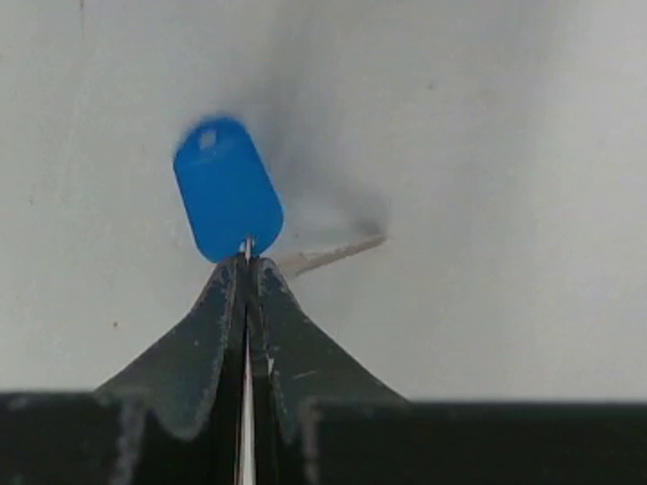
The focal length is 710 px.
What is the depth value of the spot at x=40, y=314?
20.2 centimetres
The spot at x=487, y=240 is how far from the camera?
20.0 centimetres
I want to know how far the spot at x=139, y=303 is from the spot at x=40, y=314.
3.0 centimetres
